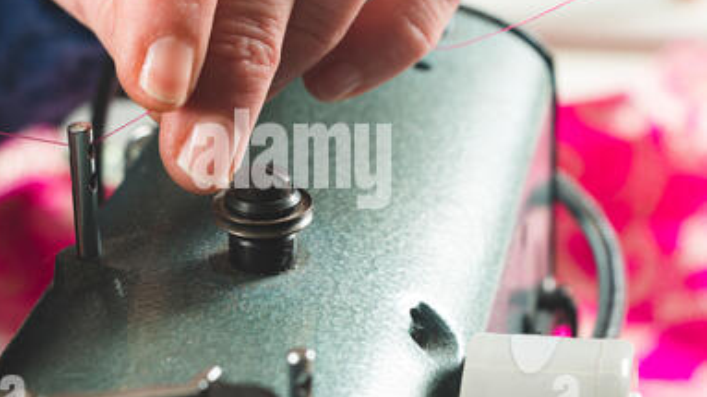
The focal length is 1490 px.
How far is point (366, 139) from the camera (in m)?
0.395
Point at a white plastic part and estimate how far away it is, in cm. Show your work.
Location: (549, 390)
Opposite edges: (462, 384), (639, 396)
Apparent size = √((639 - 462)² + (396 - 384)²) = 177 px
True size ≈ 3.6 cm
Depth = focal length × true size / apparent size = 1490 × 3.6 / 177 = 30.3 cm
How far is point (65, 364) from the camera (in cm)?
31.1
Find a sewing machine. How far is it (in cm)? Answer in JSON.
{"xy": [318, 292], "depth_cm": 32.8}
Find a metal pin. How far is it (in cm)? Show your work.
Location: (83, 191)
Opposite edges: (80, 122), (89, 257)
Apparent size = √((89 - 80)² + (257 - 122)²) = 135 px
True size ≈ 3.1 cm
Depth = focal length × true size / apparent size = 1490 × 3.1 / 135 = 34.2 cm
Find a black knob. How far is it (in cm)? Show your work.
Location: (264, 222)
Opposite edges: (248, 270), (279, 172)
Apparent size = √((279 - 248)² + (270 - 172)²) = 103 px
True size ≈ 2.3 cm
Depth = focal length × true size / apparent size = 1490 × 2.3 / 103 = 33.3 cm
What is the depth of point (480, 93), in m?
0.434
